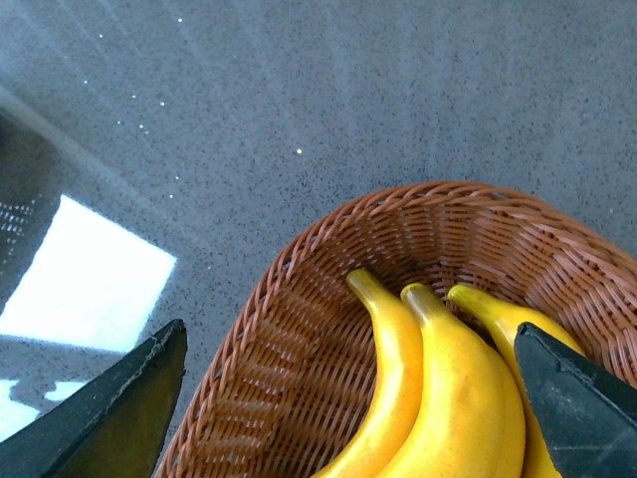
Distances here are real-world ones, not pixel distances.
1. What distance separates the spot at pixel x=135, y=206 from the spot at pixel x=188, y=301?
roughly 4.4 inches
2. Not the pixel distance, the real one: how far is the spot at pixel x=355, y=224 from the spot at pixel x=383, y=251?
roughly 1.4 inches
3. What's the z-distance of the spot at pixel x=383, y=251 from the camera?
roughly 10.8 inches
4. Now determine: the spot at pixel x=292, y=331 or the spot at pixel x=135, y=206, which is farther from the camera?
the spot at pixel x=135, y=206
